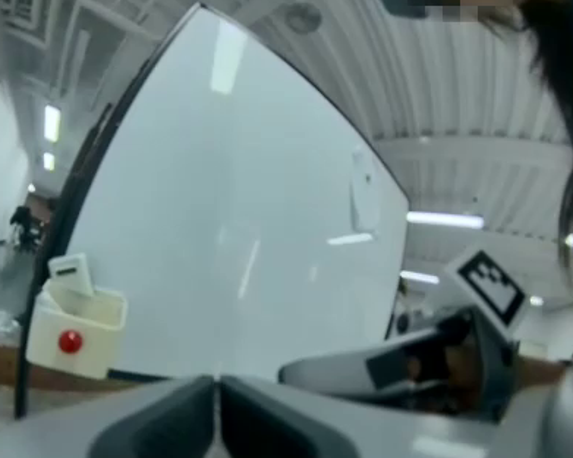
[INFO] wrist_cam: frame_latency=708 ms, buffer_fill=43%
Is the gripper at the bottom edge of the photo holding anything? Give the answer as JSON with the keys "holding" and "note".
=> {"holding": null, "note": "no object can be seen between the dark fingertips"}
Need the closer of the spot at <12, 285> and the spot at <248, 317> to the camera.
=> The spot at <248, 317>.
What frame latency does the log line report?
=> The log line reports a frame latency of 708 ms.
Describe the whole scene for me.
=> A large white board with a dark frame fills the middle of a wide-angle indoor view, with bright lights on the ceiling behind it. A pale holder with a round red spot is at the board's lower left, and a grey device with a black-and-white square marker is at the lower right. Dark gripper fingertips show at the bottom edge.
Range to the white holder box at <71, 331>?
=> 15.8 cm.
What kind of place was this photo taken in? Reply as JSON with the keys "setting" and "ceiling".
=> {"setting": "large indoor space", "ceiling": "pale and ribbed, with bright strip lights"}
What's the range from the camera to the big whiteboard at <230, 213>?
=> 44.6 cm.
